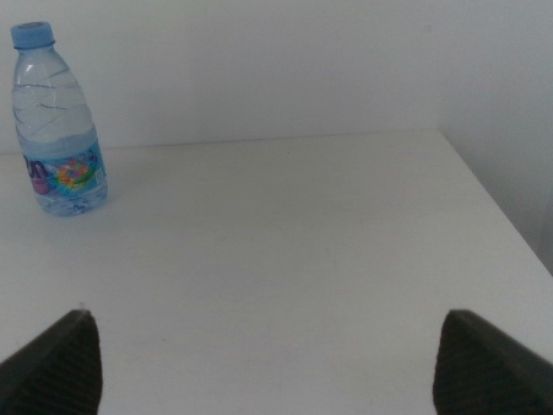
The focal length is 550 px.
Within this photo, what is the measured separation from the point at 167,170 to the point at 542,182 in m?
0.458

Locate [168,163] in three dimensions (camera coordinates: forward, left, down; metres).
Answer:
(0.597, 0.118, -0.048)

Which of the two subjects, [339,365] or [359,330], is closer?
[339,365]

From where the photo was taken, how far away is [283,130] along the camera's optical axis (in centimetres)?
64.6

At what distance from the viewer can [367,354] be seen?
1.148ft

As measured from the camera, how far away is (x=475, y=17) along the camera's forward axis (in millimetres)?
600

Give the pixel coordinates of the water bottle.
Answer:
[58,130]

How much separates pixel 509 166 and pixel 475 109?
3.60 inches

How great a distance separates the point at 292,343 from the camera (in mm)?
359

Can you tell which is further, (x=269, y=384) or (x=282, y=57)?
(x=282, y=57)

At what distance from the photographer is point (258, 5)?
1.876ft

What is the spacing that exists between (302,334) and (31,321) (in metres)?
0.190

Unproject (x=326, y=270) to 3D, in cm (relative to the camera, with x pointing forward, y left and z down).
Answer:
(42.7, -3.8, 4.8)

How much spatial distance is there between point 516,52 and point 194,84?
350 millimetres

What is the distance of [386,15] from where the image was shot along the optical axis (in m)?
0.590

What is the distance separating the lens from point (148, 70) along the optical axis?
23.40 inches

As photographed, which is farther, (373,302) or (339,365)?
(373,302)

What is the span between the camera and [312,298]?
1.305ft
